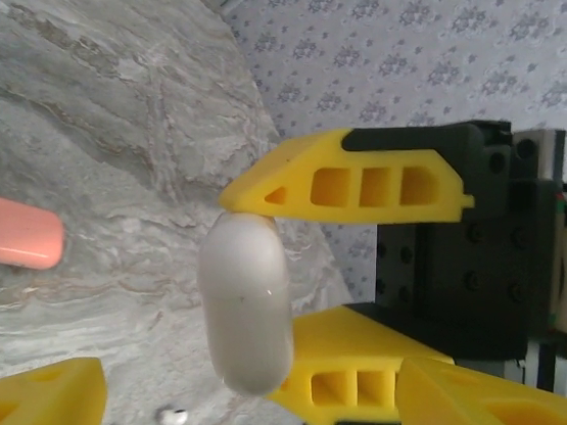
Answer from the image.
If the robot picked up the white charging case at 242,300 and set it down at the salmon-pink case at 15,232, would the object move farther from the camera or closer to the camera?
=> Farther.
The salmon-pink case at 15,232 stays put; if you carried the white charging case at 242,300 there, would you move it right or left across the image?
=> Left.
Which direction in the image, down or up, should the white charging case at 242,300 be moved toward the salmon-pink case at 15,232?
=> Up.
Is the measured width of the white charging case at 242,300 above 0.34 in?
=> Yes.
